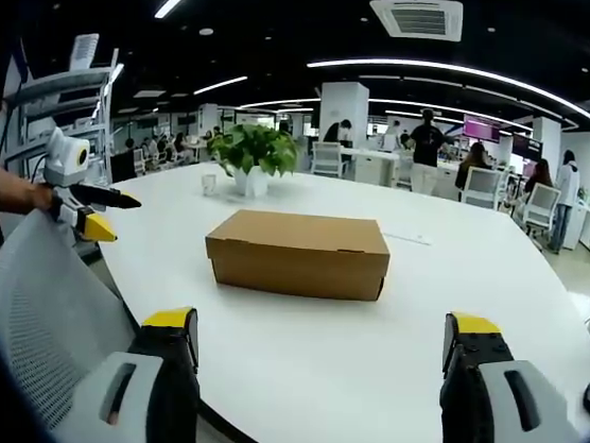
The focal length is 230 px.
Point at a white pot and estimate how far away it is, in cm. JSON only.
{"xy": [252, 185], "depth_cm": 88.1}
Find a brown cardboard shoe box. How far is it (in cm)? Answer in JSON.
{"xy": [265, 251], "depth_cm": 33.4}
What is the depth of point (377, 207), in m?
0.841
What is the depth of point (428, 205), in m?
0.916
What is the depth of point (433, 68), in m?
3.681
